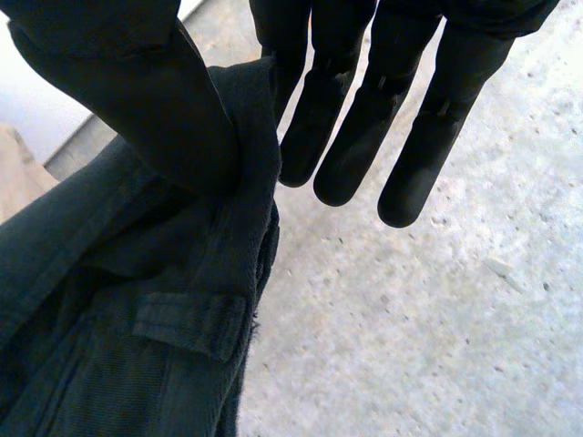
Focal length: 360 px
Please report the distance between the lens and point (326, 299). [millimetres] Reply in plain English. The camera is 647 millimetres from point (326, 299).
If I'm looking through this camera, how far away is point (468, 287) in millimetres? Reply in plain English. The camera is 596 millimetres from point (468, 287).
i need the depth for point (266, 376)
[millimetres] Reply in plain English. I'd say 641 millimetres.
From where this photo was taken, how far away is point (406, 311) in millimetres? Reply in plain English. Point (406, 311) sits about 610 millimetres away.
Point (580, 269) — depth in millimetres? Reply in plain English. That's 563 millimetres.
Using depth, how far is point (326, 299) from point (582, 218) in millimetres? Reply in plain English. It's about 441 millimetres.
